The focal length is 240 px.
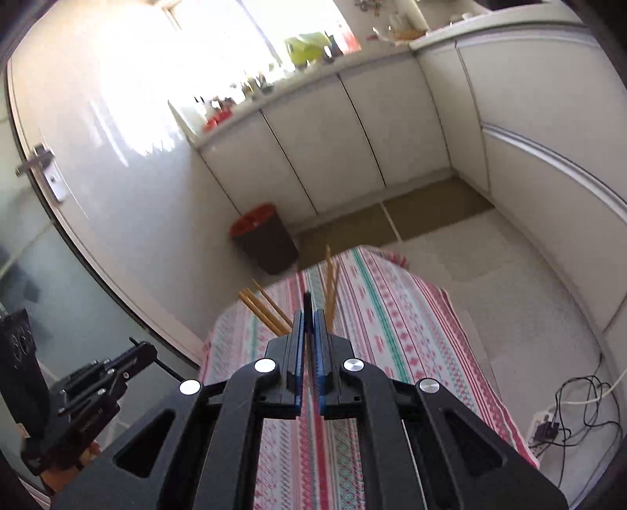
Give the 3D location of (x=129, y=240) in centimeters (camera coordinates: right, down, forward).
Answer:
(-57.2, -6.0, 60.9)

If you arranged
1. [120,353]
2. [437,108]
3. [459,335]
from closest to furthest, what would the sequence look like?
[459,335] → [120,353] → [437,108]

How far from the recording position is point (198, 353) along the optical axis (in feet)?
1.999

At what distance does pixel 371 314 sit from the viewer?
479 millimetres

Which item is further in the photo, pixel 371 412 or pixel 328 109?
pixel 328 109

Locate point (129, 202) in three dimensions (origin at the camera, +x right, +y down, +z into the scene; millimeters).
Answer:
(-609, -191, 632)

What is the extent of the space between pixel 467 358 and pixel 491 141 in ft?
2.465

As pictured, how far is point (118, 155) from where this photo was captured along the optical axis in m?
0.598

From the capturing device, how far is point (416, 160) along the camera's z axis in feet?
3.583

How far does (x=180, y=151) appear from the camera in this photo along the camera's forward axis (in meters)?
0.952

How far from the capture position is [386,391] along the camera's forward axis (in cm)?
6.3

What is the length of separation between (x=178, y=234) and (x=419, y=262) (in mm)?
933

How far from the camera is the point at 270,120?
3.291 feet

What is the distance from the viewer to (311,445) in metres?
0.316

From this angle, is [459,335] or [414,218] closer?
[459,335]

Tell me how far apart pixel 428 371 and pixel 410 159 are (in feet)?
3.559

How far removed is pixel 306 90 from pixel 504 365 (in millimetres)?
1266

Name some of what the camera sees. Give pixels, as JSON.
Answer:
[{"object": "power strip", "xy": [548, 427]}, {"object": "wooden chopsticks", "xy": [266, 309]}]
